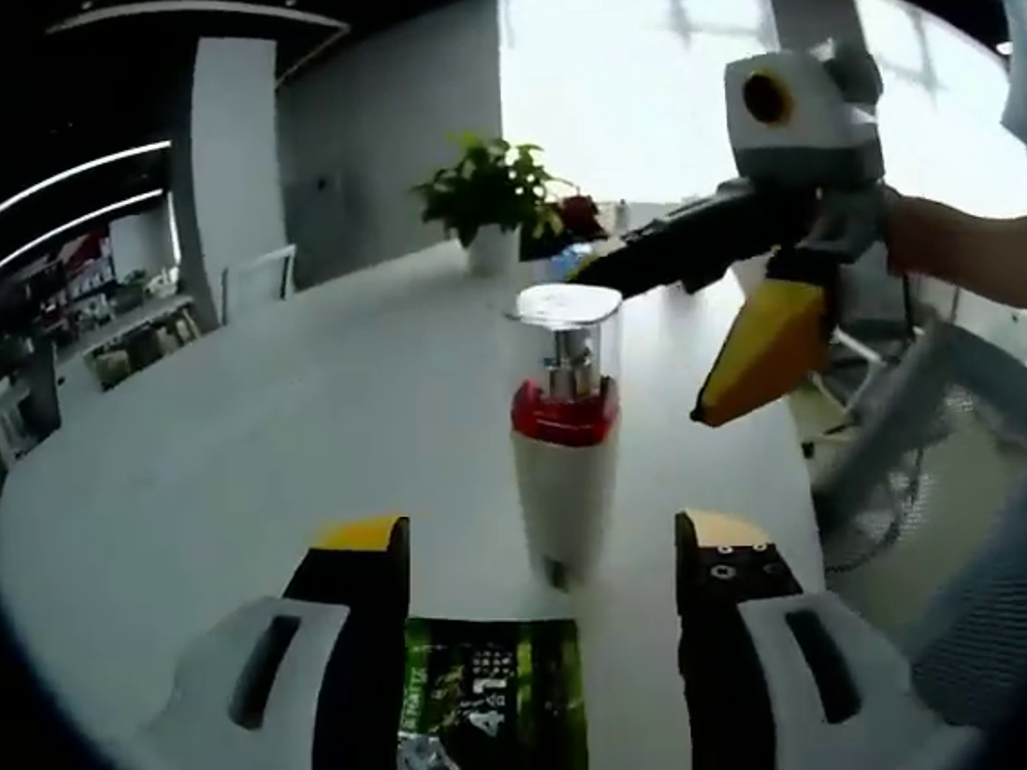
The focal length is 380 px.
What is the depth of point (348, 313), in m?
0.730
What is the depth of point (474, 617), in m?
0.176
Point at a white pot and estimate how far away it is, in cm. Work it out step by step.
Pixel: (494, 252)
Edges: (467, 251), (518, 251)
Size in pixels = 518 - 467 = 51 px
Real size ≈ 12.6 cm
Depth = focal length · real size / size in pixels = 380 · 12.6 / 51 = 93.9 cm
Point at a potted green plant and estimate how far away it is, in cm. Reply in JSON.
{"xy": [494, 190], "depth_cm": 85.0}
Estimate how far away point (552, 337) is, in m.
0.123
